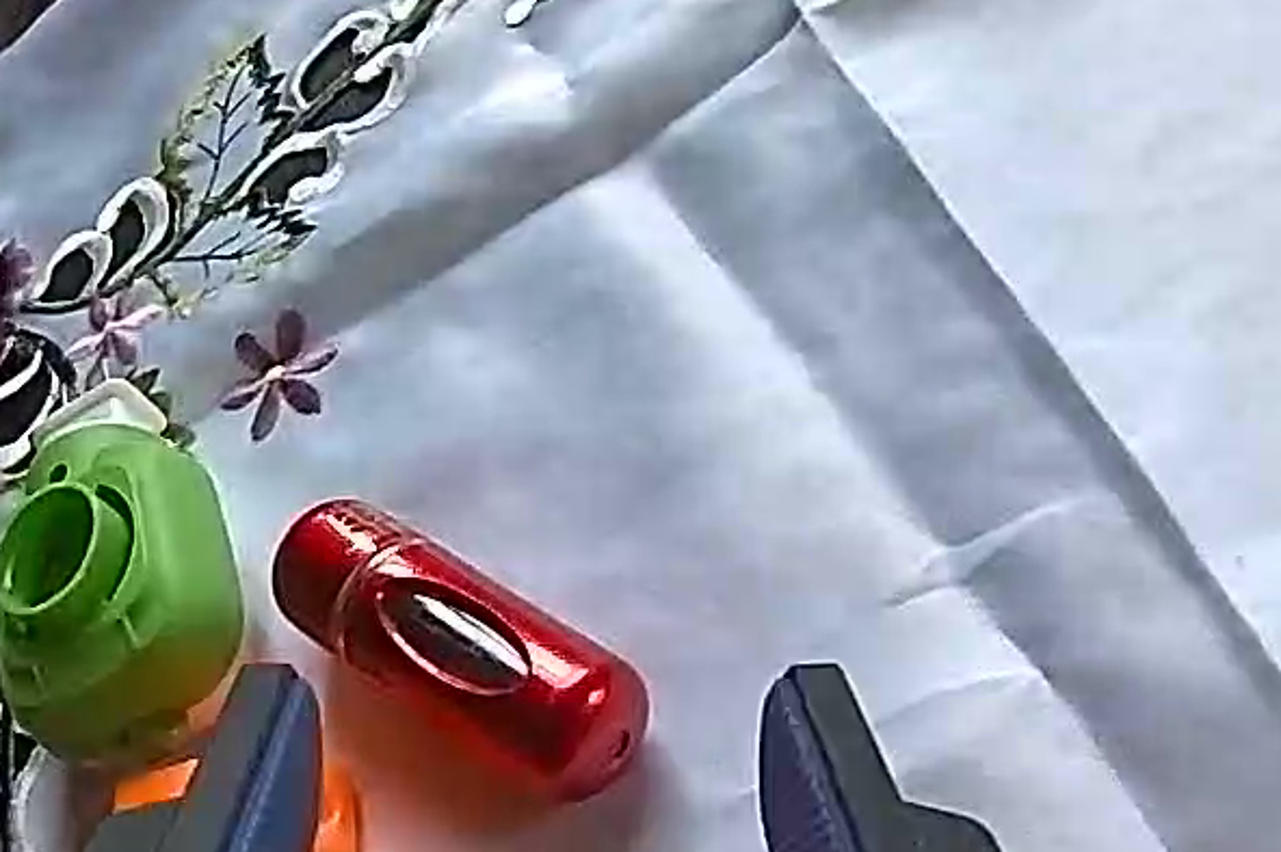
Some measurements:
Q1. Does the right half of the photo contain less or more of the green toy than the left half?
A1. less

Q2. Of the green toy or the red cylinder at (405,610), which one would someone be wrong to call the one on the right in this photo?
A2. the green toy

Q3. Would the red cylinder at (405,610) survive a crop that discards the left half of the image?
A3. no

